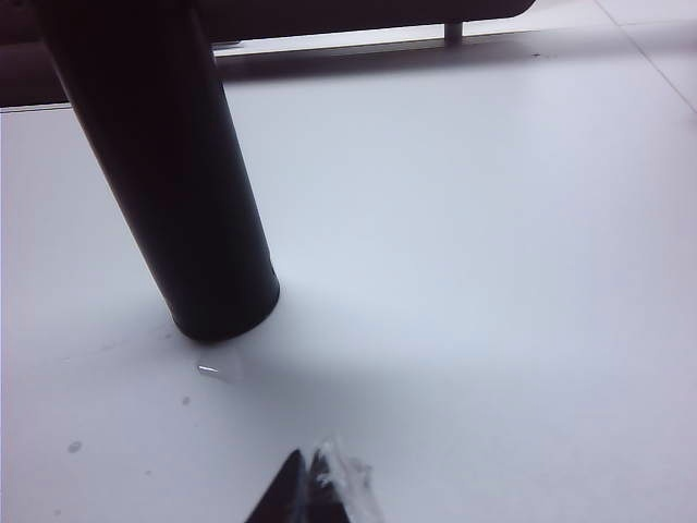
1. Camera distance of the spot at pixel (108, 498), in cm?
21.7 centimeters.
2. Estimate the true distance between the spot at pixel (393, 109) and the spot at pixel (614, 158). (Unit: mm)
216 millimeters.
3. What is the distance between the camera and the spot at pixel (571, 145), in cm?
40.8 centimeters.
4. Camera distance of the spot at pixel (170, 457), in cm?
22.9 centimeters.
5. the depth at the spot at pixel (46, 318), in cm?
31.5 centimeters.
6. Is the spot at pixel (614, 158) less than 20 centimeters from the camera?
No.
